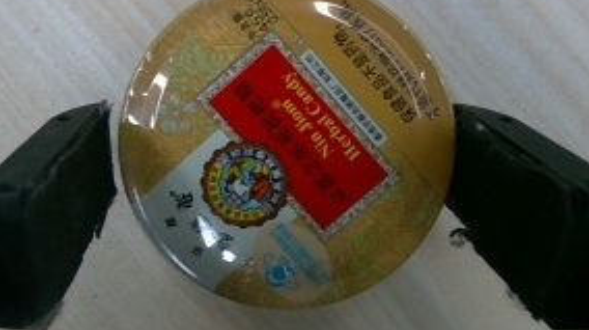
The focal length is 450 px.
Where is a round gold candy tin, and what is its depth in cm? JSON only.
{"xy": [289, 125], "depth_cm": 8.8}
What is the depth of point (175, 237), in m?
0.083
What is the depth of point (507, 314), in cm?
11.6
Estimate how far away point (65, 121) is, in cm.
8.5
